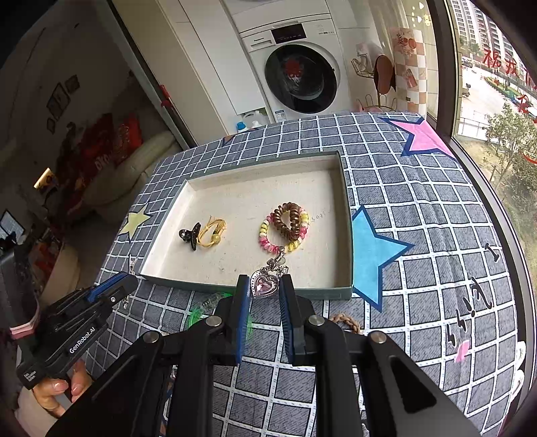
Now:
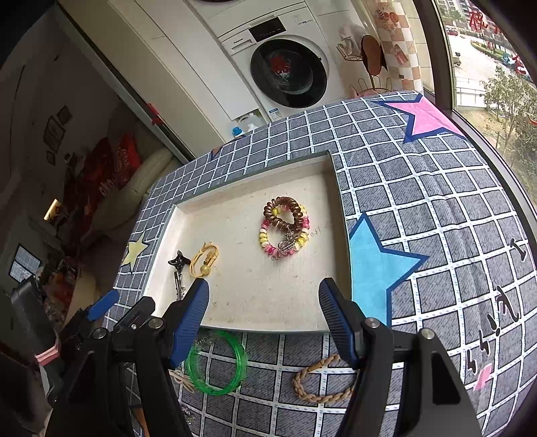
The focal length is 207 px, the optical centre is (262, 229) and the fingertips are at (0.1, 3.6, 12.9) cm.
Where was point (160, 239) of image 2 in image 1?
[168, 211]
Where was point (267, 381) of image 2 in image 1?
[270, 342]
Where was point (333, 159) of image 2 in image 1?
[341, 159]
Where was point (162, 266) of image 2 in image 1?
[168, 235]
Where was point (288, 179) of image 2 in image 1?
[298, 170]
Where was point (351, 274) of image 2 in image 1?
[352, 248]
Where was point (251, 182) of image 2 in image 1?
[262, 168]
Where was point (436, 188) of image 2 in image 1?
[424, 194]
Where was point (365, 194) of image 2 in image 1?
[365, 191]
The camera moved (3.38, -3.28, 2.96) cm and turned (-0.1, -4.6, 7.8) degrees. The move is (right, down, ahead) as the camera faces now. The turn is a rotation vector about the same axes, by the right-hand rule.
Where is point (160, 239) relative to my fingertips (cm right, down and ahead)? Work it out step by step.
Match in image 1: (168, 211)
Lens distortion: too large to triangulate
Estimated depth ~ 32.5 cm
Right of the camera ~ -17.6 cm
Down from the camera ~ 1.8 cm
From the fingertips = (right, down, depth) - fingertips = (-17.6, 1.8, 32.5) - (0.1, 3.6, 12.9) = (-17.7, -1.8, 19.6) cm
If I closed now, would that point be between the fingertips? no
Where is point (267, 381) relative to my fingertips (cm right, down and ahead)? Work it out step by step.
Match in image 1: (270, 342)
Lens distortion: too large to triangulate
Estimated depth ~ 15.8 cm
Right of the camera ~ 0.4 cm
Down from the camera ~ 14.4 cm
From the fingertips = (right, down, depth) - fingertips = (0.4, 14.4, 15.8) - (0.1, 3.6, 12.9) = (0.3, 10.8, 2.9) cm
If I closed now, would that point be between the fingertips? no
